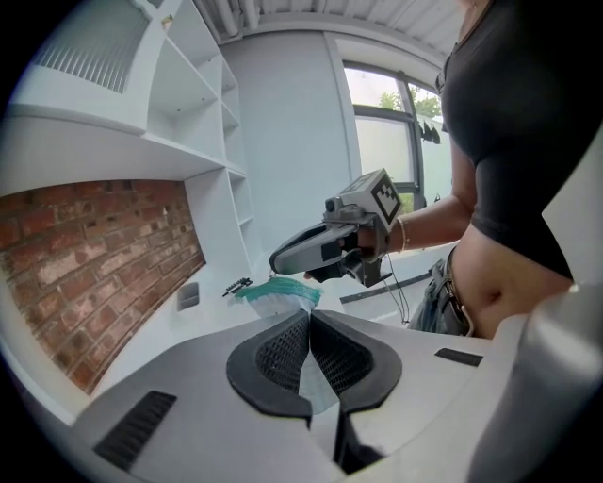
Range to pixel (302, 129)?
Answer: Around 86.1 cm
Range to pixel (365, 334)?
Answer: Around 6.6 cm
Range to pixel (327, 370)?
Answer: Around 8.1 cm
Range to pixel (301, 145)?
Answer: Around 89.1 cm
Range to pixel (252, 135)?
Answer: Around 80.1 cm
